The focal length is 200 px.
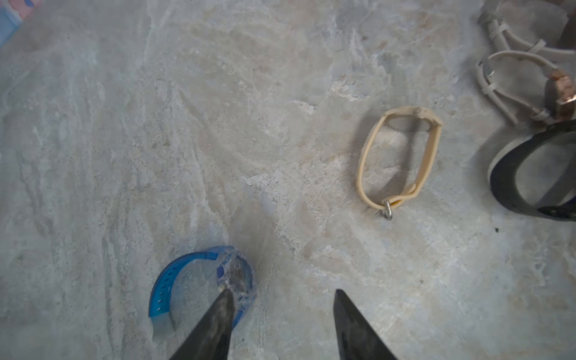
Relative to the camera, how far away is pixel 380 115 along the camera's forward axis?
174mm

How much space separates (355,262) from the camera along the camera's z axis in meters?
0.162

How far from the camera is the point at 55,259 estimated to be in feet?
0.646

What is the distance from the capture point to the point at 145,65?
21.1 cm

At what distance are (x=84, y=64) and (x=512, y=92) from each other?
1.350ft

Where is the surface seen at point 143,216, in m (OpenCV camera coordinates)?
(-0.133, 0.029, 0.190)

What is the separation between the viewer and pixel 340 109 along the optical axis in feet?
0.586

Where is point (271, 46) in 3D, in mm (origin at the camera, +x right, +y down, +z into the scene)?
(-13, -124, 194)

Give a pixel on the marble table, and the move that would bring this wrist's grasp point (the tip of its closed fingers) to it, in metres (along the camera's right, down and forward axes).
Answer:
(124, 140), offset (-0.161, -0.091, 0.108)

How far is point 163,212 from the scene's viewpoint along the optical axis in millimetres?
188

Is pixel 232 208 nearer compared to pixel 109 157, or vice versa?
pixel 232 208

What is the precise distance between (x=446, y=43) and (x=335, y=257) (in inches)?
7.73

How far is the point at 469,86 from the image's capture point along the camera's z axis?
0.548ft

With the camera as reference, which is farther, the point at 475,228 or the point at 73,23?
the point at 73,23

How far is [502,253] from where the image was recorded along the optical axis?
150mm

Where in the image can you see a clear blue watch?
[232, 274]

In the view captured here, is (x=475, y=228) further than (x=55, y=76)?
No

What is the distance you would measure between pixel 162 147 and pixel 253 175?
96 millimetres

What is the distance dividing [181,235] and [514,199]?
260 millimetres
